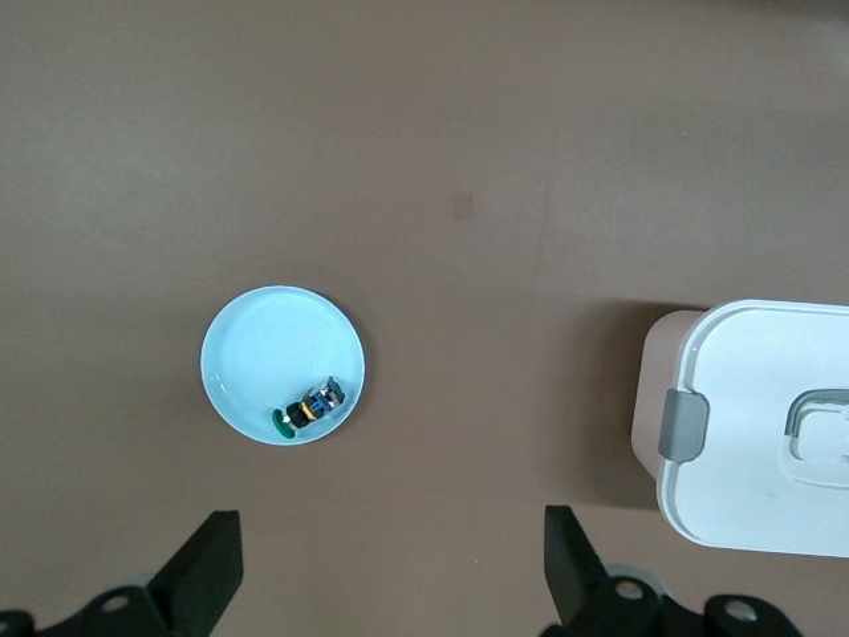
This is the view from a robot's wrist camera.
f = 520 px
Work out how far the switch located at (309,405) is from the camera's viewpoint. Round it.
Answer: 57 cm
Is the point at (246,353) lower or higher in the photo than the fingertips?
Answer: Higher
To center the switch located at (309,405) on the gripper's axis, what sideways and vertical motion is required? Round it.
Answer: Left by 12 cm, down by 6 cm
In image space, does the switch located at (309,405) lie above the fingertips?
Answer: Yes
